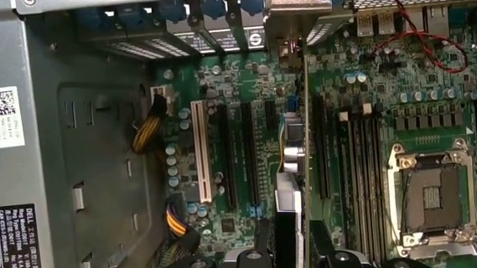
Exceeds 10 cm in width: the open cpu socket? no
the depth at the motherboard? 28.8 cm or so.
I want to know how far the open cpu socket is from the camera. Somewhere near 29.0 cm.
